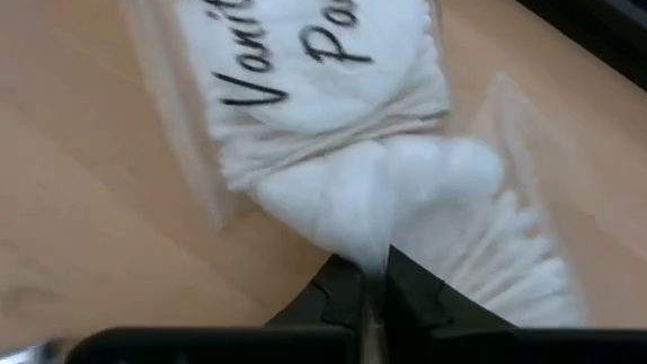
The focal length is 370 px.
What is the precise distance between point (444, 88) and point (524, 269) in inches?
2.49

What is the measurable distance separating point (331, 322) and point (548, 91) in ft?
0.412

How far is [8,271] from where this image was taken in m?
0.106

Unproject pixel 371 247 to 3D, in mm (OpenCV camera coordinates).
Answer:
(13, 17, 96)

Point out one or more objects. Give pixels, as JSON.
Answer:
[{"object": "clear-wrapped white sachet", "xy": [325, 64]}]

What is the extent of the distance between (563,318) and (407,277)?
72 millimetres

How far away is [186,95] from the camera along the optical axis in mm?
115

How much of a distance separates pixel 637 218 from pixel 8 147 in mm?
212

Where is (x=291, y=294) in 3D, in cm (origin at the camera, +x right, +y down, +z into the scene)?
(-1.0, 3.4, 10.9)

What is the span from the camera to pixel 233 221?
0.371 ft

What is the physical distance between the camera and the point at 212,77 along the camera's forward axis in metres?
0.100

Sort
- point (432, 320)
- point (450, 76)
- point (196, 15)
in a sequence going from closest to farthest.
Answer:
point (432, 320)
point (196, 15)
point (450, 76)

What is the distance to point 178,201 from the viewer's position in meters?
0.113

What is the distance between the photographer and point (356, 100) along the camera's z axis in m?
0.107

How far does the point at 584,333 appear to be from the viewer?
3.5 cm

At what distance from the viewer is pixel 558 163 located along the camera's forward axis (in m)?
0.131

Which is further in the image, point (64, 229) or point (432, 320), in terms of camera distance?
point (64, 229)

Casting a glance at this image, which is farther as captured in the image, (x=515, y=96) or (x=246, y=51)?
(x=515, y=96)
